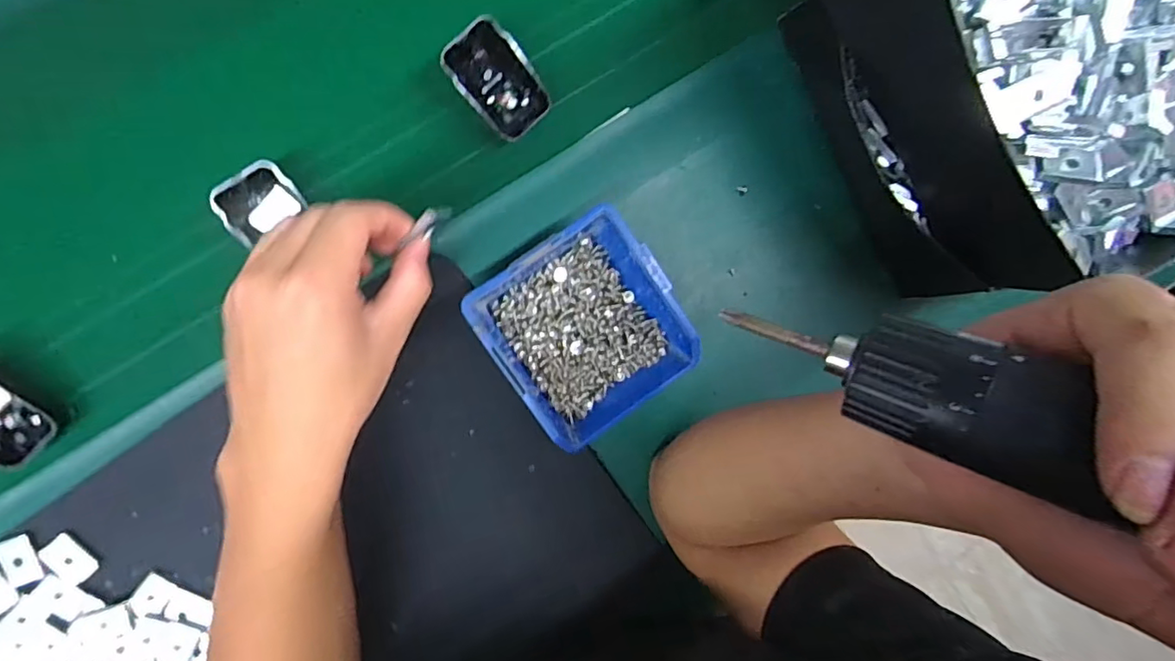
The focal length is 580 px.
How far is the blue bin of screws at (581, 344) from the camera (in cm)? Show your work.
Opposite edges: (533, 247), (644, 401)
Physical span ≈ 12.7 cm
Apparent span = √((644 − 533)² + (401 − 247)²) = 190 px
Distance = focal length × physical span ÷ apparent span = 580 × 12.7 ÷ 190 = 38.8 cm
